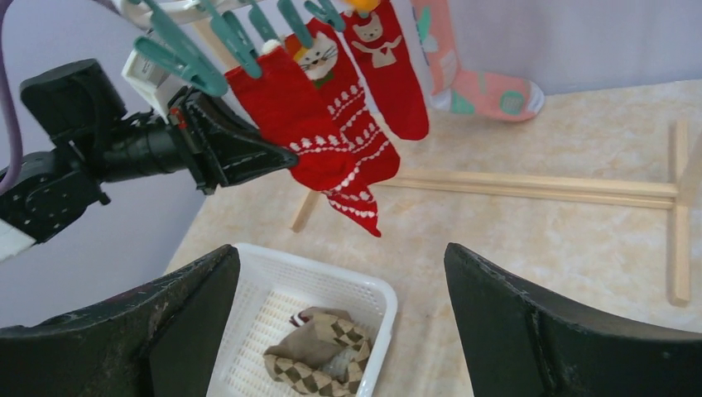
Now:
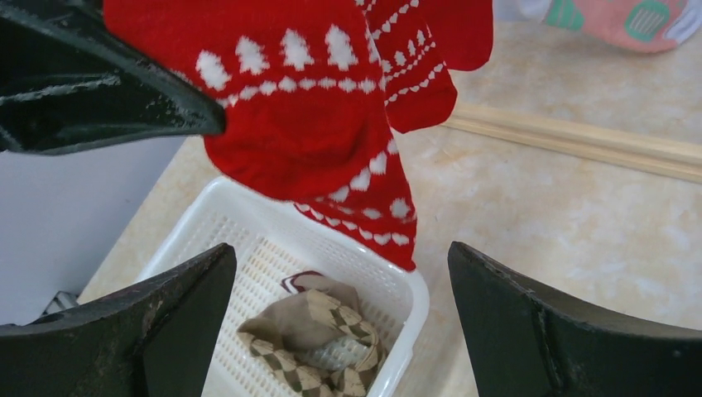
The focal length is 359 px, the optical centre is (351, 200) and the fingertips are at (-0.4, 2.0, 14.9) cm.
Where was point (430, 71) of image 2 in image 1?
[380, 146]
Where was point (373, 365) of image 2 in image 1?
[367, 356]
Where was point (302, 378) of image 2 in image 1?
[317, 379]
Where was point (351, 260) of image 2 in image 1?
[341, 288]
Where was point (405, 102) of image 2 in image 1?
[366, 165]
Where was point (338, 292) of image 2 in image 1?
[335, 312]
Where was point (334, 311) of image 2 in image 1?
[334, 325]
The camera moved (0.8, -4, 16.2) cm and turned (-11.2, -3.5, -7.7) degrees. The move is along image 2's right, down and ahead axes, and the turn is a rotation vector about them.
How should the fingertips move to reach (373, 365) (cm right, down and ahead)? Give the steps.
In image 1: (367, 356)
Lens distortion: small
Without the rotation = (367, 356) rotated by (11.2, 3.5, 7.7) degrees = (372, 281)
Disparity in y = 281 - 365 = -84 px
Pixels from centre = 281 - 200 = 81 px
Depth = (focal length · move down - pixels from centre · move ahead) / disparity = (359 · (-4) - 81 · 16.2) / (-84) = (-1436 - 1312.2) / (-84) = -2748.2 / (-84) = 32.7 cm
Right of the camera = (x - centre x) · depth / focal length = (373 - 351) · 32.7 / 359 = 2.0 cm
Down from the camera = (y - centre y) · depth / focal length = (365 - 200) · 32.7 / 359 = 15.0 cm
Offset = (right, down, depth) - fingertips = (2.0, 15.0, 32.7) - (-0.4, 2.0, 14.9) = (2.4, 13.0, 17.8) cm
Would closing now pinch that exact spot? no
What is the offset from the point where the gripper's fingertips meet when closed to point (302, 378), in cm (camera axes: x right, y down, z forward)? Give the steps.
In image 1: (317, 379)
Lens distortion: small
Without the rotation = (317, 379) rotated by (11.2, 3.5, 7.7) degrees = (323, 294)
Disparity in y = 294 - 378 = -84 px
Pixels from centre = 294 - 200 = 94 px
Depth = (focal length · move down - pixels from centre · move ahead) / disparity = (359 · (-4) - 94 · 16.2) / (-84) = (-1436 - 1522.8) / (-84) = -2958.8 / (-84) = 35.2 cm
Right of the camera = (x - centre x) · depth / focal length = (302 - 351) · 35.2 / 359 = -4.8 cm
Down from the camera = (y - centre y) · depth / focal length = (378 - 200) · 35.2 / 359 = 17.5 cm
Offset = (right, down, depth) - fingertips = (-4.8, 17.5, 35.2) - (-0.4, 2.0, 14.9) = (-4.4, 15.5, 20.3) cm
Would closing now pinch that exact spot? no
